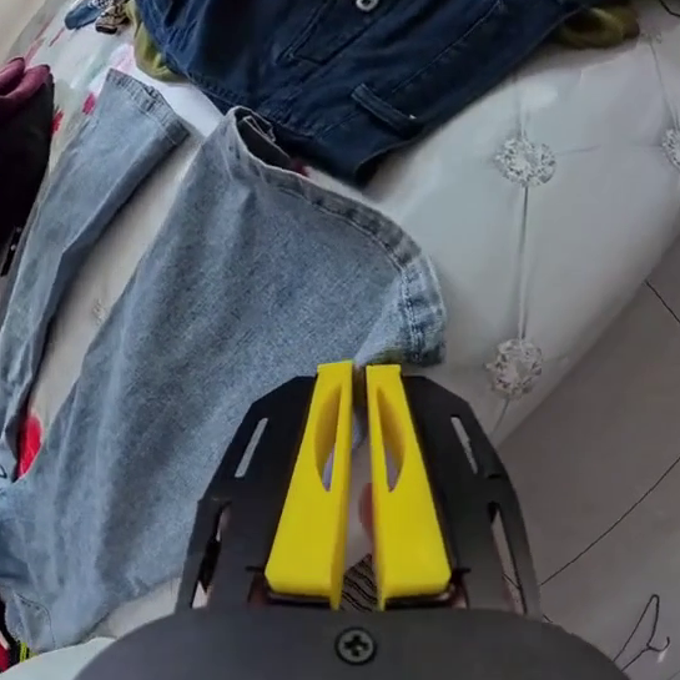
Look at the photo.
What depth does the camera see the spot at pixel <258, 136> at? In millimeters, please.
The spot at pixel <258, 136> sits about 186 millimeters away.
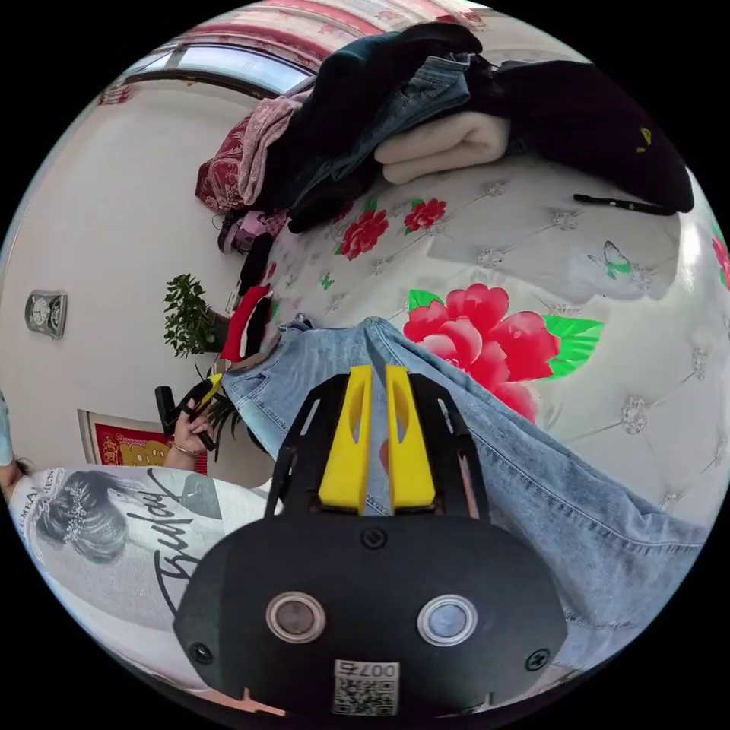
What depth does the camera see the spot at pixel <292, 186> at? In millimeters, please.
The spot at pixel <292, 186> sits about 423 millimeters away.
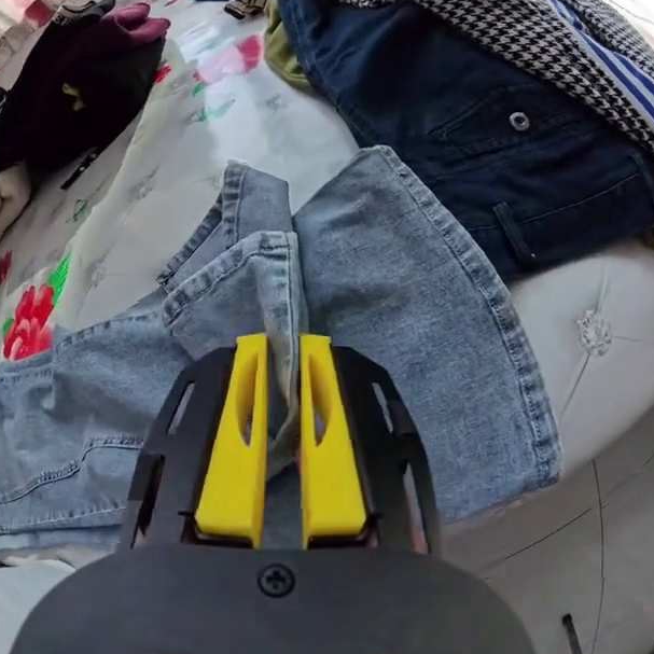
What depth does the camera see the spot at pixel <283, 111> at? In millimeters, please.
The spot at pixel <283, 111> sits about 255 millimeters away.
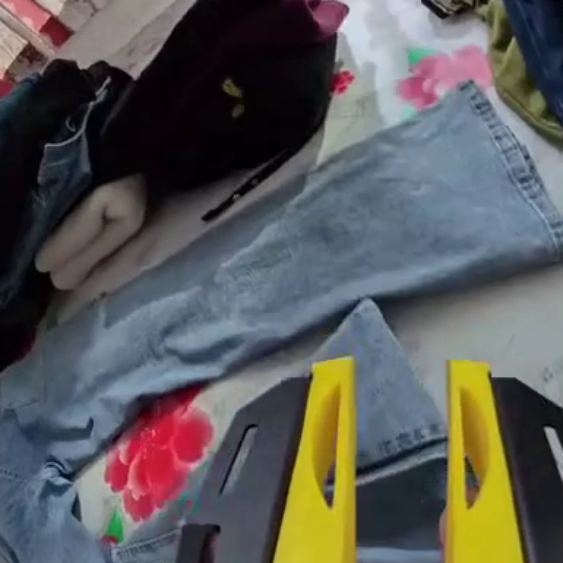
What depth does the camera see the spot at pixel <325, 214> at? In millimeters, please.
The spot at pixel <325, 214> sits about 371 millimeters away.
